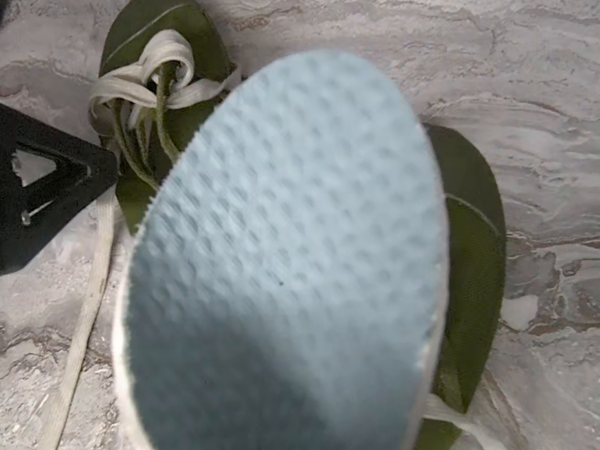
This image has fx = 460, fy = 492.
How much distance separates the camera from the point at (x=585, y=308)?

24.1 cm

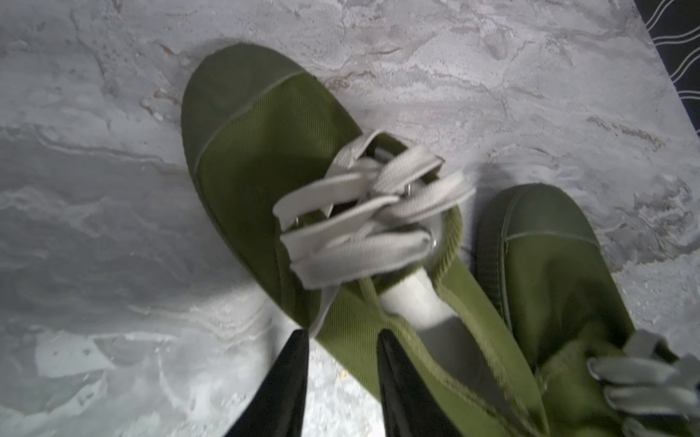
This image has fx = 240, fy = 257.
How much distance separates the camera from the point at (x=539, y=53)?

26.2 cm

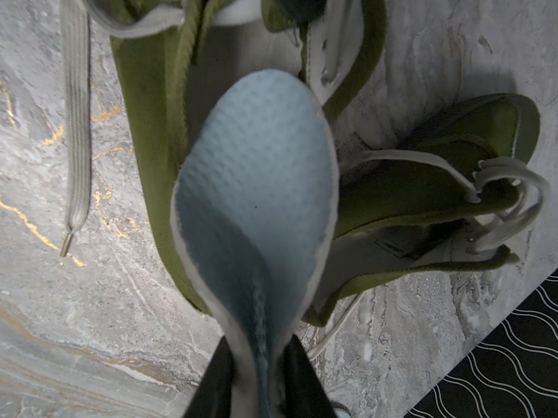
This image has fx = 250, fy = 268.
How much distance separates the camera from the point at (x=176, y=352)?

21.7 cm

